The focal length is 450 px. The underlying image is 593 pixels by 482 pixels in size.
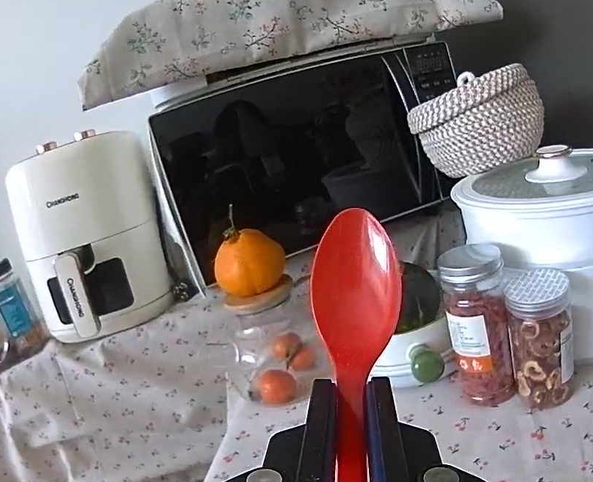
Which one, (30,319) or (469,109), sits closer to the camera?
(469,109)

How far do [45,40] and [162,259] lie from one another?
53.7 cm

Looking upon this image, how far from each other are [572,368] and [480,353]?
0.09 m

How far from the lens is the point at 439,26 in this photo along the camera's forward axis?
579 millimetres

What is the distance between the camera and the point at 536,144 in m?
0.47

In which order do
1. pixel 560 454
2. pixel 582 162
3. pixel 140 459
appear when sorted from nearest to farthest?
pixel 560 454, pixel 582 162, pixel 140 459

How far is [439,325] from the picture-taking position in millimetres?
411

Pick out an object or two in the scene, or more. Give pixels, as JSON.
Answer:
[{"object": "red spoon", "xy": [357, 274]}]

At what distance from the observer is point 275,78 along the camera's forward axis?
57.2cm

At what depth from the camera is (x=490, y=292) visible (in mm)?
355

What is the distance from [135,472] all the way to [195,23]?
0.64 metres

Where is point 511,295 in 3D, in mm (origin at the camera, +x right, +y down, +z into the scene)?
(175, 43, 338)

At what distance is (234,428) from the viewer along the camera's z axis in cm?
47.4

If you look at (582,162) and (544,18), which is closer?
(582,162)

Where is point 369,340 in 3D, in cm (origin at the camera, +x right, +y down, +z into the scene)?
(2.0, 2.7, 12.1)

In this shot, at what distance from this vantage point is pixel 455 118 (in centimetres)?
46.9

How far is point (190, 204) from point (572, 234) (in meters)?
0.45

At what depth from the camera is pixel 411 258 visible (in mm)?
697
